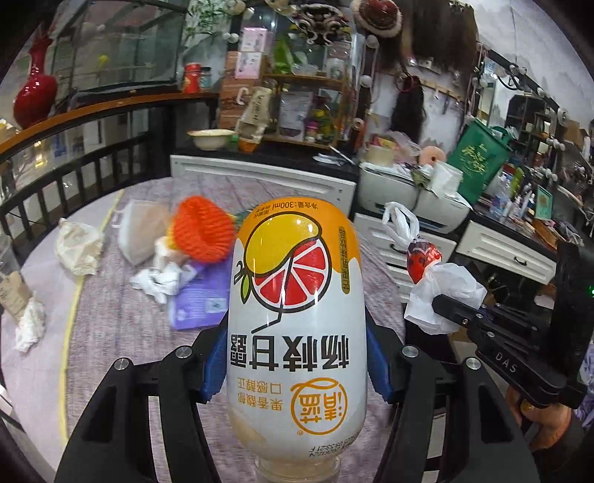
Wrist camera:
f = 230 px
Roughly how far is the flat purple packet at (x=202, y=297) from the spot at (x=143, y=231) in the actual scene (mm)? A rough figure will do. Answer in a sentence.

The 3D distance between the flat purple packet at (x=202, y=297) and the spot at (x=143, y=231) comes to 131 mm.

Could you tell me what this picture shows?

A cluttered room with a cloth-covered table of small items and crowded shelves and counters behind it, seen past a black gripper, with a person's hand holding another gripper at the right.

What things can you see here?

There is a drink bottle, a purple packet, an orange foam net, crumpled white tissues or wrappers, a red vase, a green bag, white drawers and a second black gripper.

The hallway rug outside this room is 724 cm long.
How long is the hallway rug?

The hallway rug is 724 cm long.

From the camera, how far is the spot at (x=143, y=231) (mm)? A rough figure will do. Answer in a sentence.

From the viewpoint of this photo, the spot at (x=143, y=231) is 264 mm away.

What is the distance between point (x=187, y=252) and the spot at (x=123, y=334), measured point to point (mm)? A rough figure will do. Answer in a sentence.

The real-world distance between point (x=187, y=252) and the spot at (x=123, y=334) is approximately 135 mm.

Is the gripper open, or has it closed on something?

Its jaws are closed around something rather than shut completely.

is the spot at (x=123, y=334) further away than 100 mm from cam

yes

